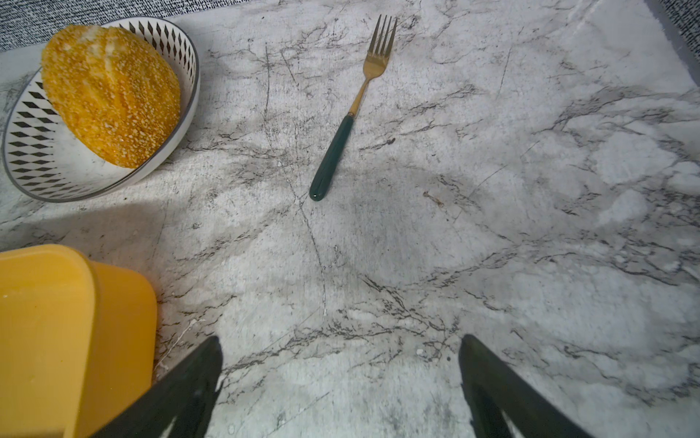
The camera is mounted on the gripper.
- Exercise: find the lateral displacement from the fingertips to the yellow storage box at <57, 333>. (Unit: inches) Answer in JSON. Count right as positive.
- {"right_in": -9.7}
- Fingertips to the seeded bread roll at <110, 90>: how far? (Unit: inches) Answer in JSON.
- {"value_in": 10.4}
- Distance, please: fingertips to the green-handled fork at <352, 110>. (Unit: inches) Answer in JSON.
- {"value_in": 8.1}
